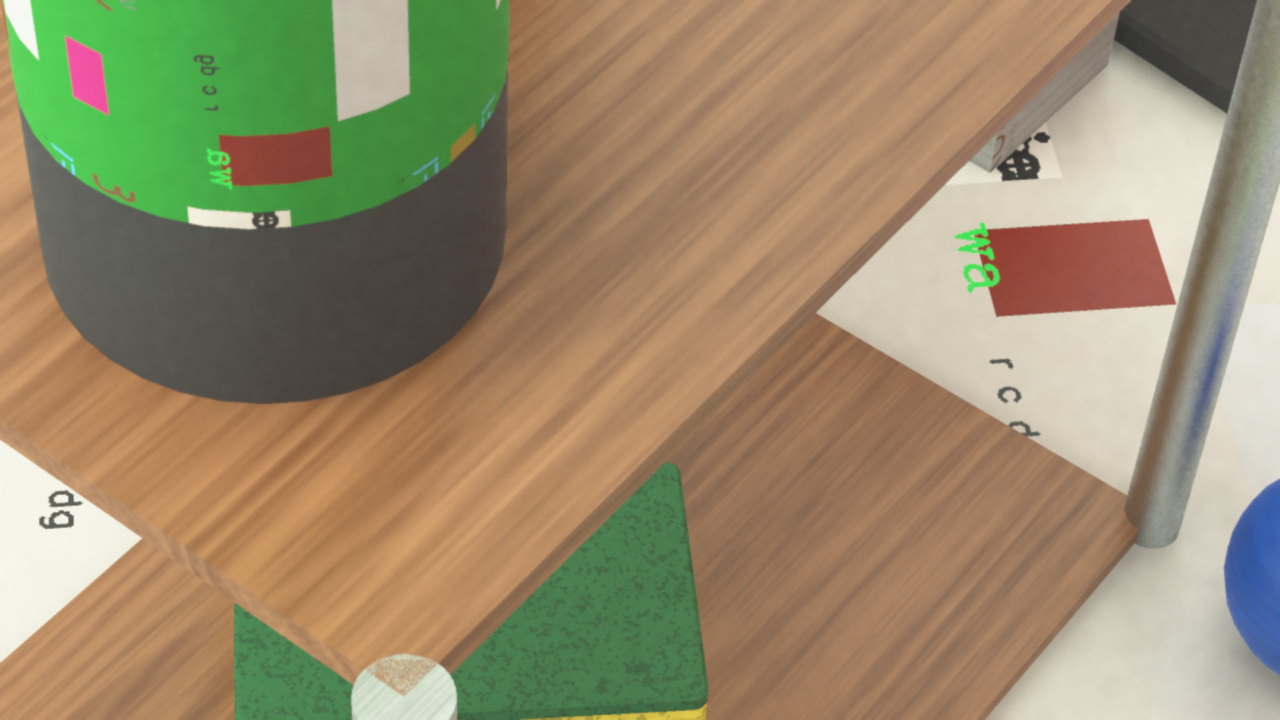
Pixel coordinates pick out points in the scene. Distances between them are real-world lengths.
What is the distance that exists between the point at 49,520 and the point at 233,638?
6.4 cm

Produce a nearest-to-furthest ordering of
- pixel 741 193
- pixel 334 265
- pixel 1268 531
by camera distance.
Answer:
pixel 334 265 → pixel 741 193 → pixel 1268 531

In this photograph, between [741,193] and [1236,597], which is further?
[1236,597]

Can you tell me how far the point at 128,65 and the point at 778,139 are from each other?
5.27 inches

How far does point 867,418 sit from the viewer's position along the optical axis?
31.13 inches

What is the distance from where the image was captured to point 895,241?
0.841 metres

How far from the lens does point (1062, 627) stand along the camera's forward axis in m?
0.755

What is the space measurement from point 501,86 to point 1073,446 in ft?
1.199

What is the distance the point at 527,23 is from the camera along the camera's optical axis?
1.744ft

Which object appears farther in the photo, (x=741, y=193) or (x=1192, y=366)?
(x=1192, y=366)

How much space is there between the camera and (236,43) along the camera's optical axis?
414mm

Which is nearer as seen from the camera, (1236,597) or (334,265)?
(334,265)

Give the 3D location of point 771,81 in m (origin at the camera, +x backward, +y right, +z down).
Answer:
(-0.525, 0.023, -0.048)

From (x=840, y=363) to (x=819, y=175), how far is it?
296mm

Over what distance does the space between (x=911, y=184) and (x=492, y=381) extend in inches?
3.28

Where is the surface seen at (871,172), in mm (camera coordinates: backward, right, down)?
(-511, 39, -32)

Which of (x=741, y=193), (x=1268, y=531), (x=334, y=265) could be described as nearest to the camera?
(x=334, y=265)

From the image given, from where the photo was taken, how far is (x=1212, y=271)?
2.284ft

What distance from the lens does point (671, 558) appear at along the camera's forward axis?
72.4 cm

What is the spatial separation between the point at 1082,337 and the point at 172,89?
0.441 meters

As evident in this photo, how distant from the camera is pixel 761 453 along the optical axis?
30.76 inches

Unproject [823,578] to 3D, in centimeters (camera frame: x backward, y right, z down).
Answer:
(-75.6, 4.6, 5.5)

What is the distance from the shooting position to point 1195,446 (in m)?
0.744
